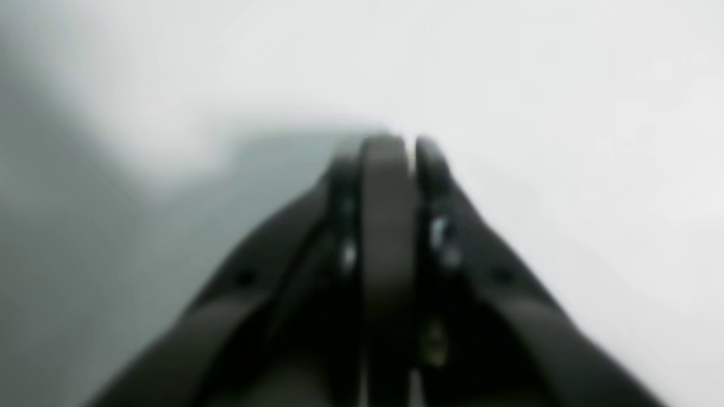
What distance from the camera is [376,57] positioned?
0.416 ft

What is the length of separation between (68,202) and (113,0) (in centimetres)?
4.3

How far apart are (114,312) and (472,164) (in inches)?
3.27

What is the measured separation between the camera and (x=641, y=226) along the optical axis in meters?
0.13

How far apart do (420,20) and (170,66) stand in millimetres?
50

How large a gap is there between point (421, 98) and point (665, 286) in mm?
64

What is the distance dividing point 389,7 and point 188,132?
0.05 meters

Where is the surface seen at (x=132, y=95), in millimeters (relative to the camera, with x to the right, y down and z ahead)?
(-46, -22, 132)

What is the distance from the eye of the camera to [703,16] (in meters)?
0.12

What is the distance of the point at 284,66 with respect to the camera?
12.8 cm

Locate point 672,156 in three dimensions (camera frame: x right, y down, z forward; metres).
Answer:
(0.062, -0.009, 0.127)

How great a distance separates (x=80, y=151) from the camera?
0.14 metres

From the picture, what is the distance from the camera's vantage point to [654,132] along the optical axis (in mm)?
126

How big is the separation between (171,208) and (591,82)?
89mm

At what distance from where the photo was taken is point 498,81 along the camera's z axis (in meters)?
0.13

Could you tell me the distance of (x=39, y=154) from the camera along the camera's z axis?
0.14 meters

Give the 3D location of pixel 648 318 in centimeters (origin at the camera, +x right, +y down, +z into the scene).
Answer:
(6.0, 2.4, 13.3)

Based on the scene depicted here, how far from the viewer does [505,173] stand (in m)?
0.13
